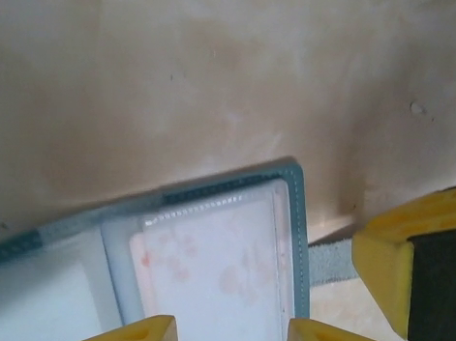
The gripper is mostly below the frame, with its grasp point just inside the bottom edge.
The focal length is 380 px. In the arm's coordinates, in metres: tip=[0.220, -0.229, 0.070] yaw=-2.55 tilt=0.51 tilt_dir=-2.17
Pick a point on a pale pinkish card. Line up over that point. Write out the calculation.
Pale pinkish card: pixel (217, 299)
Spot straight below the gripper: (171, 262)
Error right in the image: about 0.017 m
Error up in the image: about -0.020 m
Image right, in the arm's axes = (cos(yaw), sin(yaw)) = (cos(-2.55), sin(-2.55)) = (-0.830, -0.558)
Image up, in the arm's axes = (-sin(yaw), cos(yaw)) = (0.558, -0.830)
Move = error right * image right + error up * image up = 0.017 * (-0.830, -0.558) + (-0.020) * (0.558, -0.830) = (-0.025, 0.007) m
Target = tip + move = (0.220, -0.229) + (-0.025, 0.007) = (0.195, -0.222) m
Distance to move = sqrt((-0.025)^2 + 0.007^2) = 0.026 m
Lined up already (within 0.02 m)? 0.026 >= 0.02, so no
